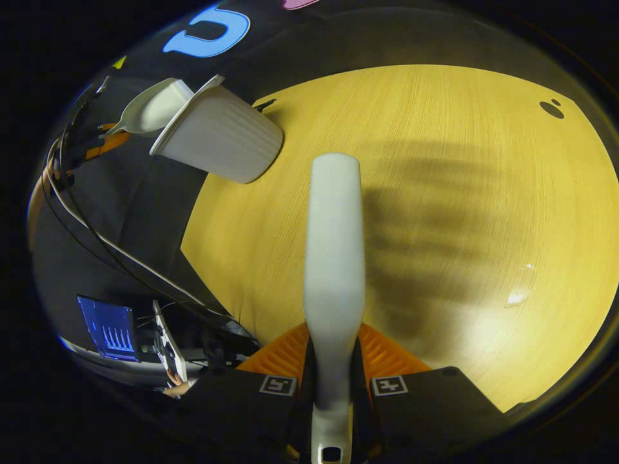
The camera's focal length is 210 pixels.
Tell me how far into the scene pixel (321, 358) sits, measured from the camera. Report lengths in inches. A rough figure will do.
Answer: 4
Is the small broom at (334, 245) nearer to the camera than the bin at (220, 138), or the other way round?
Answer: small broom
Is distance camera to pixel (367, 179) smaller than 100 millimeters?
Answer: No.
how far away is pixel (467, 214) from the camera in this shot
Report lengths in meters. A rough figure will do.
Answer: 0.18
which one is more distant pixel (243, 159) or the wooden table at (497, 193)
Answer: pixel (243, 159)
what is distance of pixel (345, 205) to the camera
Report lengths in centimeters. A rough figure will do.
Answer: 11
